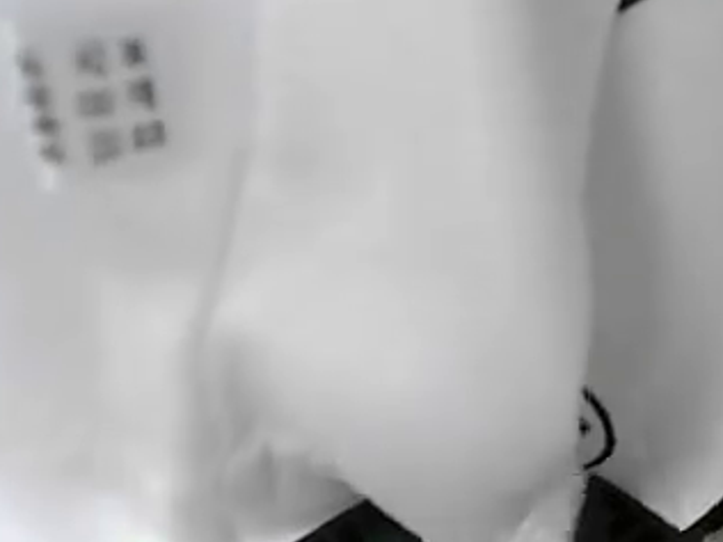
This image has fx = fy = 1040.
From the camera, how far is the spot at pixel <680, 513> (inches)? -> 5.5 inches.
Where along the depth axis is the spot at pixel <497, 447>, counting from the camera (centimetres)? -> 12.2 centimetres.
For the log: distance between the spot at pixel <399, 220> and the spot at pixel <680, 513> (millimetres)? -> 60 millimetres.
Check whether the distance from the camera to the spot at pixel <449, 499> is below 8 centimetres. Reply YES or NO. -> NO.
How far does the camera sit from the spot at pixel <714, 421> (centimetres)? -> 13.3 centimetres.
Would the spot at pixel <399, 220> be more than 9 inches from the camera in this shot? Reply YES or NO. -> NO.
